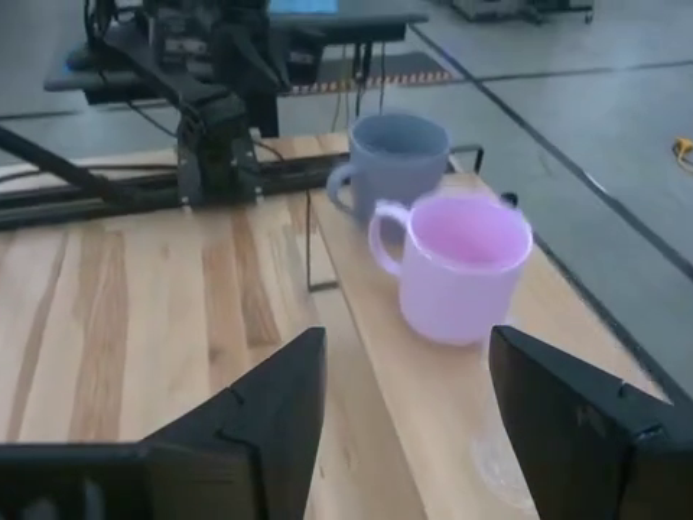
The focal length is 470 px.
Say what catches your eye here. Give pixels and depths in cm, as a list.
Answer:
- pink mug [456,267]: 29.2 cm

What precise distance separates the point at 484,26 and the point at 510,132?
6.189 feet

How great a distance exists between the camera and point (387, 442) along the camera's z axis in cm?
45.0

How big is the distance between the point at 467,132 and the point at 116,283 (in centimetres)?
258.2

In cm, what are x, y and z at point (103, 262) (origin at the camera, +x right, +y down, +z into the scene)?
(-32.4, 0.3, 63.3)

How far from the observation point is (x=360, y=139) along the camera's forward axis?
41.5cm

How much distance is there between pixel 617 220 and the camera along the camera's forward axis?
2209 millimetres

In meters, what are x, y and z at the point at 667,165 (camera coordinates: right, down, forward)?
(1.828, -0.538, 2.572)

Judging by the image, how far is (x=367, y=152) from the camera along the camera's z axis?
1.228 ft

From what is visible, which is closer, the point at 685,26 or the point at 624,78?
the point at 624,78

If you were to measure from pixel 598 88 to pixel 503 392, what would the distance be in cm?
383.9

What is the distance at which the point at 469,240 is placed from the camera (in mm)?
356

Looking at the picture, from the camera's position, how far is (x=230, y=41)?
46.1cm

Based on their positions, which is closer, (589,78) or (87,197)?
(87,197)

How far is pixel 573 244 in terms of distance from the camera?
81.68 inches

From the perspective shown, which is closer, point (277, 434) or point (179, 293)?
point (277, 434)

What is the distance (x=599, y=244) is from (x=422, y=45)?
247.7cm

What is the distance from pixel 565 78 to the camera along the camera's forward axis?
3375 mm
